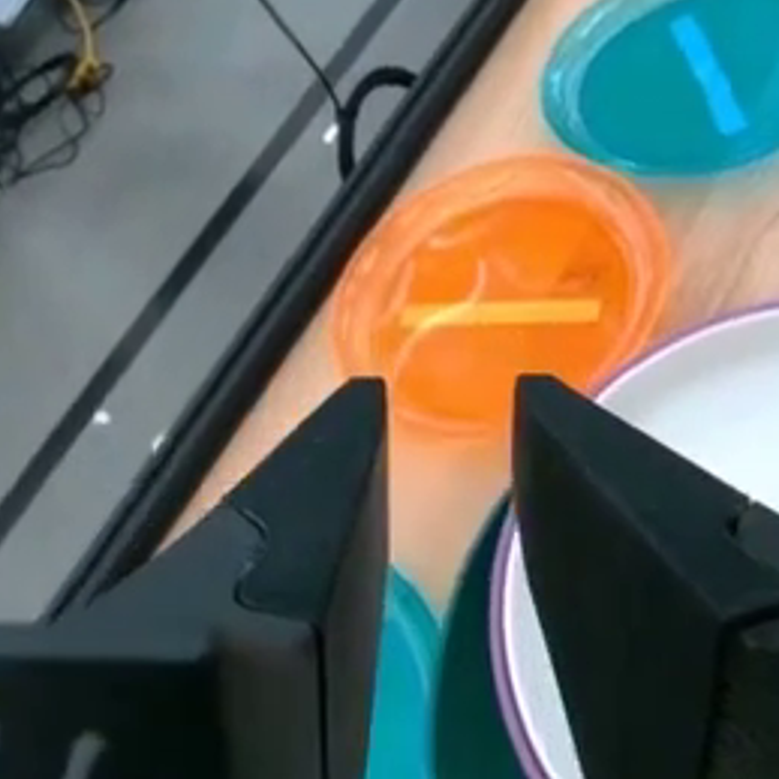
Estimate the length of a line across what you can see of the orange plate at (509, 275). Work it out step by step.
True size ≈ 15.8 cm
Edge pixels: (349, 374), (654, 211)
Apparent size = √((654 - 349)² + (374 - 211)²) = 346 px
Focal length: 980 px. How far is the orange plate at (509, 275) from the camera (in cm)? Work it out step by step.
Distance from the camera = focal length × true size / apparent size = 980 × 15.8 / 346 = 44.8 cm
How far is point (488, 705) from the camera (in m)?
0.30
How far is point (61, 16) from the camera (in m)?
2.94
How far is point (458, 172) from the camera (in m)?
0.51
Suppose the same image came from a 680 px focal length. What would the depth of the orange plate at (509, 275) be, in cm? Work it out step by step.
Distance from the camera = focal length × true size / apparent size = 680 × 15.8 / 346 = 31.1 cm
